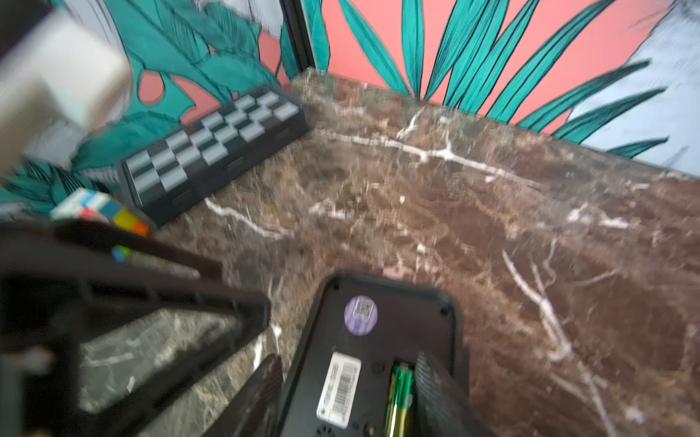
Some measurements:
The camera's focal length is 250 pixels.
How far away from the viewer does the spot at (452, 421) sit? -> 6.4 cm
Quick one: depth of the spot at (66, 76)? -> 8.5 cm
How far into the scene is the spot at (238, 309), counting from the camera? -> 10.2 cm
